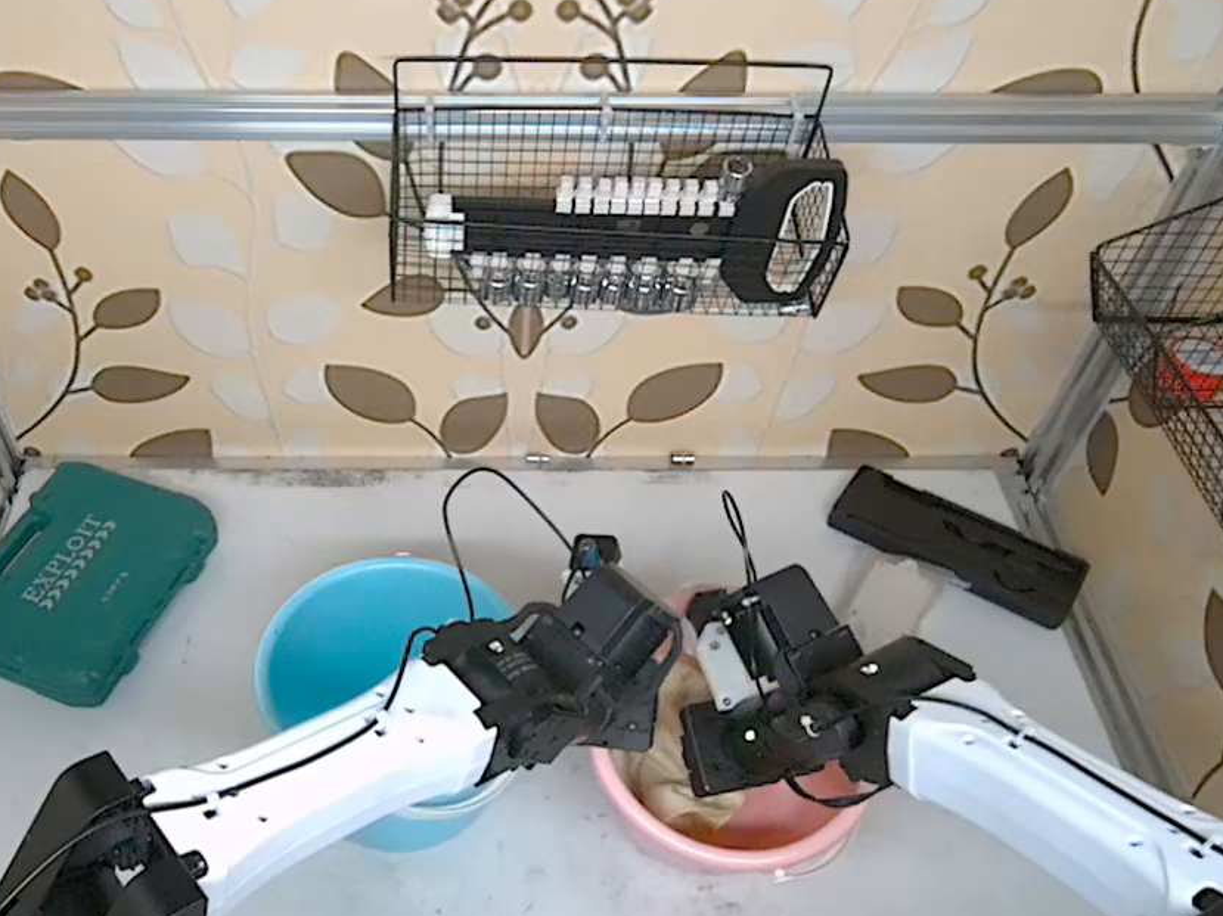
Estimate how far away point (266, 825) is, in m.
0.49
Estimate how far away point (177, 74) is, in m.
0.92
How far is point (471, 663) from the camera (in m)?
0.59
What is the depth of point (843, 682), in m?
0.63
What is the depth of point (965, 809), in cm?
57.4
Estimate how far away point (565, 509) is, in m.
0.73
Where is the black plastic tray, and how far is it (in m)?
(1037, 581), 1.093 m
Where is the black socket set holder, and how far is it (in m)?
(763, 232), 0.846 m
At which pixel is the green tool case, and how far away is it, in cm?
(70, 593), 104.4 cm
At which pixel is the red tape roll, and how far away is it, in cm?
(1195, 375), 82.3 cm
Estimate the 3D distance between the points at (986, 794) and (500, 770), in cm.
25.0
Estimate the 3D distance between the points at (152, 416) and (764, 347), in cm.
67.0
